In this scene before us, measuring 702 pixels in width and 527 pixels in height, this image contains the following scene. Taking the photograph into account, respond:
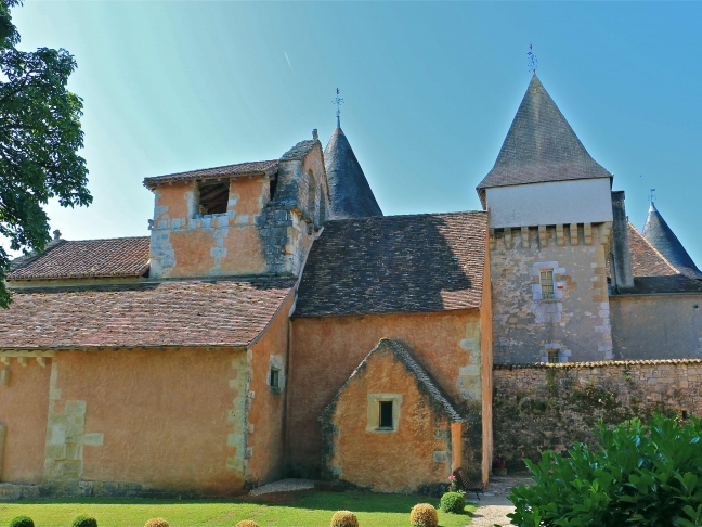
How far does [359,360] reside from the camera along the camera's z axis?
15.2 metres

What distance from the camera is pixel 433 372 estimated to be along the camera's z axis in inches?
580

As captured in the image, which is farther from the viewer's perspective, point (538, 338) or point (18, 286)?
point (538, 338)

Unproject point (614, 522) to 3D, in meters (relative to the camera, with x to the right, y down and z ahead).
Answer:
(2.14, 2.10, 5.19)

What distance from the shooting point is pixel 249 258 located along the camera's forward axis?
656 inches

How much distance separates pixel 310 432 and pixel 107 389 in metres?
4.76

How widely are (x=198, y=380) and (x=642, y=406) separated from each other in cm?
1136

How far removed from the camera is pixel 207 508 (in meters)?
11.6

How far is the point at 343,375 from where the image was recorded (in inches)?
602

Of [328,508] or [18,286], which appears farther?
[18,286]

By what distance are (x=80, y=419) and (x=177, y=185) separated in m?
6.83

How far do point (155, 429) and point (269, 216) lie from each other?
6.13 m

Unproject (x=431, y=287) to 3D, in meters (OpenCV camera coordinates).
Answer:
(1.97, 0.60, 15.54)

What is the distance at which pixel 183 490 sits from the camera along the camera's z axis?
13042 mm

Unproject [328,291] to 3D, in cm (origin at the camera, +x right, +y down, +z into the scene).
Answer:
(-57, 71, 1626)

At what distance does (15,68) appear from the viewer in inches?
430

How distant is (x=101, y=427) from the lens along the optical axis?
13675mm

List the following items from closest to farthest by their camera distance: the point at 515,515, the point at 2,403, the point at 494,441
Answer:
1. the point at 515,515
2. the point at 2,403
3. the point at 494,441

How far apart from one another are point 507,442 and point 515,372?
74.7 inches

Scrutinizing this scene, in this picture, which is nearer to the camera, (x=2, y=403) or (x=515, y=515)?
(x=515, y=515)

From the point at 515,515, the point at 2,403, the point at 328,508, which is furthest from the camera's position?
the point at 2,403

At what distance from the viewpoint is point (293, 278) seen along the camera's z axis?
16.2m

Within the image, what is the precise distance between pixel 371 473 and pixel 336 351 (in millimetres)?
3126
